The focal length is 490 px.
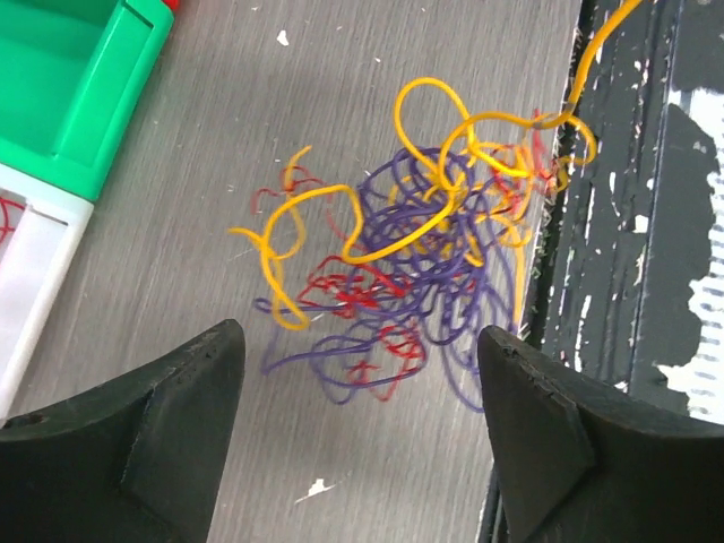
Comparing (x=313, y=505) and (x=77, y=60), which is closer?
(x=313, y=505)

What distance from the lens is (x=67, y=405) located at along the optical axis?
0.085 metres

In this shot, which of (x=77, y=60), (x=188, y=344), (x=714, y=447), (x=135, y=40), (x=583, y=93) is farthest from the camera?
(x=583, y=93)

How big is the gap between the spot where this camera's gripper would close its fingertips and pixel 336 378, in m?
0.150

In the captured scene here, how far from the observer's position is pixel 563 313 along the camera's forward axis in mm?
308

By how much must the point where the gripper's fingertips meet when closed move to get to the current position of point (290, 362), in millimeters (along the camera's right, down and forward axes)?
(-42, 35, 141)

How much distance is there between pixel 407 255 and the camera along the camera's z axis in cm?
30.4

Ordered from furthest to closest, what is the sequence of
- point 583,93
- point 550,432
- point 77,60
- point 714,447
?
point 583,93 → point 77,60 → point 550,432 → point 714,447

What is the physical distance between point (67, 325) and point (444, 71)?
0.282 metres

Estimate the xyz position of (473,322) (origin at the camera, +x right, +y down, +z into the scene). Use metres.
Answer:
(0.069, 0.032, 0.303)

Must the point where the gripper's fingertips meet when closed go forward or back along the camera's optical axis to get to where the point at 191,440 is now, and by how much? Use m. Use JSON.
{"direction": "back", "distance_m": 0.044}

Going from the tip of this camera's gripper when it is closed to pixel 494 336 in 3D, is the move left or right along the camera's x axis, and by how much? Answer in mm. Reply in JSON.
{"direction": "right", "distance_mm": 37}

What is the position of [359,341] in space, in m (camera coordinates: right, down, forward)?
(-0.002, 0.042, 0.295)

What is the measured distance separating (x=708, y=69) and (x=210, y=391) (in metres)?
0.396

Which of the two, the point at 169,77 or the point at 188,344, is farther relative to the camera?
the point at 169,77

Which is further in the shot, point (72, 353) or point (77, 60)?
point (77, 60)

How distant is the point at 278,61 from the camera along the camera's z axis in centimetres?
31.6

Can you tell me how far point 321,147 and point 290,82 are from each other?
0.048 meters

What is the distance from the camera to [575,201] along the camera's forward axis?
0.320 metres

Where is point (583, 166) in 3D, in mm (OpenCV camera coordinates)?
(148, -70, 324)

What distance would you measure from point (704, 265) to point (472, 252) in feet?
0.513

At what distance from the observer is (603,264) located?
31.4 centimetres

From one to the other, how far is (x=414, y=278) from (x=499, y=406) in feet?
0.596

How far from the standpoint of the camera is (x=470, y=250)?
0.308 meters

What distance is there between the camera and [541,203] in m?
0.318

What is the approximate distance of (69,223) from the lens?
0.841 feet

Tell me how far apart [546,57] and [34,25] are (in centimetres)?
33.1
